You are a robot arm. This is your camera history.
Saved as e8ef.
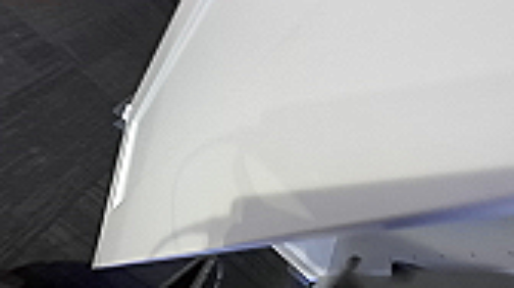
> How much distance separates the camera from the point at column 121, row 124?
752 mm
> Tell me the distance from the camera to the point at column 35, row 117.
644 mm
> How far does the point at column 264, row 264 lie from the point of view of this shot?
871 mm
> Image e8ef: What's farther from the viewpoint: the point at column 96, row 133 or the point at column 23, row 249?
The point at column 96, row 133
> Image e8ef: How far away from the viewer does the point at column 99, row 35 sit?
802 mm
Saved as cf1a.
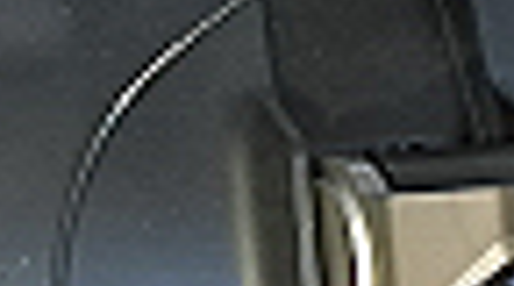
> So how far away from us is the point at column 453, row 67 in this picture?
538 mm
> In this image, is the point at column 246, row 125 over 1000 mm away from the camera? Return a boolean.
False
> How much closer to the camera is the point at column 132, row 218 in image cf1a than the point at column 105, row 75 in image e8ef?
370 mm
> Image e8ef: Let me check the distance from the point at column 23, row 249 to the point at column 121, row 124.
355 mm
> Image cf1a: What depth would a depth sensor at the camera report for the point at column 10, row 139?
395 mm
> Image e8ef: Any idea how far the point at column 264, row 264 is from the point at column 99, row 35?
859 mm
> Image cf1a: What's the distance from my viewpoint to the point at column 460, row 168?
386 mm
